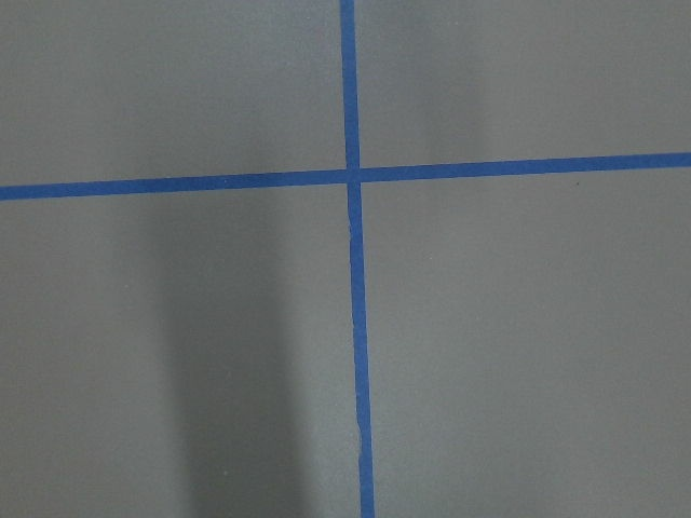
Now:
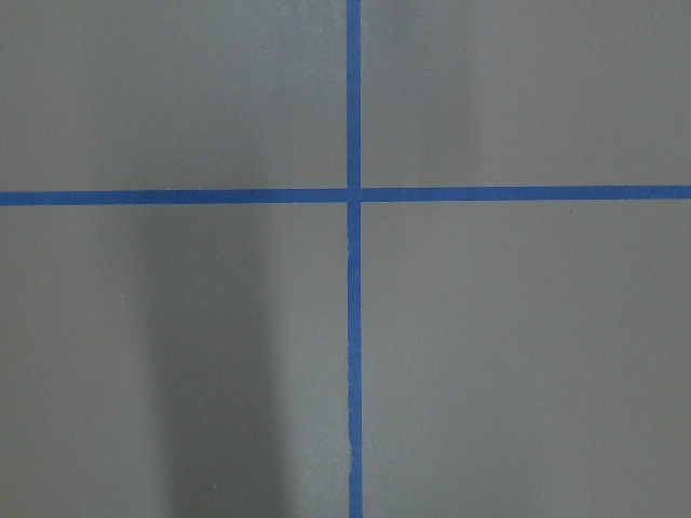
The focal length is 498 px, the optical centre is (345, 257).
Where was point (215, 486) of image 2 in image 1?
[226, 471]
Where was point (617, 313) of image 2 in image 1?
[628, 287]
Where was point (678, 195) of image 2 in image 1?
[689, 163]
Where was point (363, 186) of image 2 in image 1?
[362, 166]
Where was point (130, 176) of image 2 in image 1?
[130, 166]
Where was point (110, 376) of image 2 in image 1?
[119, 365]
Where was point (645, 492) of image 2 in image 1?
[663, 470]
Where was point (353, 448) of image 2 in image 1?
[362, 431]
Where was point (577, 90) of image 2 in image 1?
[579, 58]
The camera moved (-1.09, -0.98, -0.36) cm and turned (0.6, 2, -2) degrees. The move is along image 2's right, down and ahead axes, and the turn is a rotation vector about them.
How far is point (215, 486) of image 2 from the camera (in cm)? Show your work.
Match in image 1: (226, 471)
Lens distortion: small
Corrected for the turn = (226, 471) rotated by (-0.6, -2, 2) degrees = (199, 475)
Shift in x = 199 - 215 = -16 px
Pixels from centre = 199 - 345 = -146 px
Depth = (focal length * move right - pixels from centre * move ahead) / shift = (498 * (-1.09) - (-146) * (-0.36)) / (-16) = (-542.82 - 52.56) / (-16) = -595.38 / (-16) = 37.2 cm
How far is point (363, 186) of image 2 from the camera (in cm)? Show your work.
Match in image 1: (362, 166)
Lens distortion: small
Corrected for the turn = (362, 166) rotated by (-0.6, -2, 2) degrees = (348, 172)
Shift in x = 348 - 363 = -15 px
Pixels from centre = 348 - 345 = 3 px
Depth = (focal length * move right - pixels from centre * move ahead) / shift = (498 * (-1.09) - 3 * (-0.36)) / (-15) = (-542.82 - (-1.08)) / (-15) = -541.74 / (-15) = 36.1 cm
